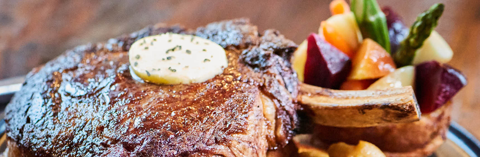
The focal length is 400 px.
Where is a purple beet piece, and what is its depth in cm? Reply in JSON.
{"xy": [325, 63], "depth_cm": 22.4}
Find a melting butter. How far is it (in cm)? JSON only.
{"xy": [176, 59], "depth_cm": 17.5}
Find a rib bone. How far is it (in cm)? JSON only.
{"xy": [358, 105], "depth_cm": 17.4}
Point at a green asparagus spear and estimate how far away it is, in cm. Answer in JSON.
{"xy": [418, 35], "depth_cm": 23.1}
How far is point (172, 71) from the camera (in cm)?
16.8
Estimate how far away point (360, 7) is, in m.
0.252
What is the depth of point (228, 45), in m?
0.197
